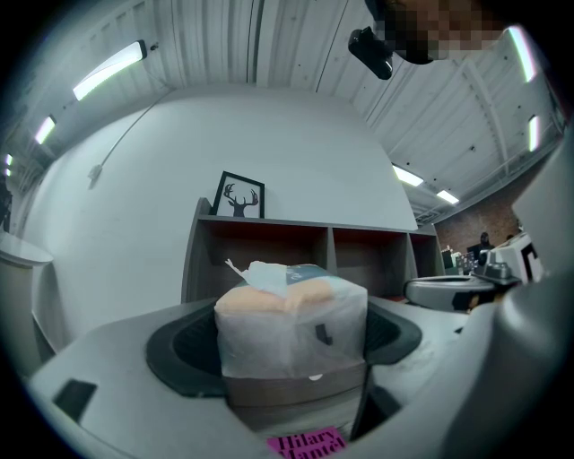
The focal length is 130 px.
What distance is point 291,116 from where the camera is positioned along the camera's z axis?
73.2cm

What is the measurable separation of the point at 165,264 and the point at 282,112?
1042 millimetres

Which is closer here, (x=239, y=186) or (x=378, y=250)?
(x=239, y=186)

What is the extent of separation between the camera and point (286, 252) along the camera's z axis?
1.355 feet

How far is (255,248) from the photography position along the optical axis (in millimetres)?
396

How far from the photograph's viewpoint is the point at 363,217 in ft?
1.710

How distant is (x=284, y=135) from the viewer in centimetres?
63.3

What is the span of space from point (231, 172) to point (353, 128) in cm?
97.4

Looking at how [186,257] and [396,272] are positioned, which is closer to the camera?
[186,257]

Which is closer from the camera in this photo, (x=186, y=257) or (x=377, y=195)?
(x=186, y=257)

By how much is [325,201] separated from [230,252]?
0.384 metres

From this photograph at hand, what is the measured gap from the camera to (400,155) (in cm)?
169.1

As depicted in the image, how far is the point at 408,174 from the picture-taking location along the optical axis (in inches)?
61.01

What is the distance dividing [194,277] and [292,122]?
3.003 ft

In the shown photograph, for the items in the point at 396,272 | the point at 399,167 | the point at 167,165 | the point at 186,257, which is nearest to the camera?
the point at 186,257

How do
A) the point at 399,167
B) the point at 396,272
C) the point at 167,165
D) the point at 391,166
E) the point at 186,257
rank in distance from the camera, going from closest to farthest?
the point at 186,257 < the point at 396,272 < the point at 167,165 < the point at 391,166 < the point at 399,167

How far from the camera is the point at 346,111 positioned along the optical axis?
0.964 metres

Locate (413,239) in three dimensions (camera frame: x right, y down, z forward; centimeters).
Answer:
(50.5, 4.4, 43.0)

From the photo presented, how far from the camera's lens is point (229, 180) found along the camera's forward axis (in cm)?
40.8

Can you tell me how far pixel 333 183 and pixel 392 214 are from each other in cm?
34.3

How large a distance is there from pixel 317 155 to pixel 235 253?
576mm

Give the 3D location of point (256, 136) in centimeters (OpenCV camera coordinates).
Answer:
(-15.9, -46.6, 59.6)

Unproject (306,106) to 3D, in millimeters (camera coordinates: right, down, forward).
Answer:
(146, -967, 843)
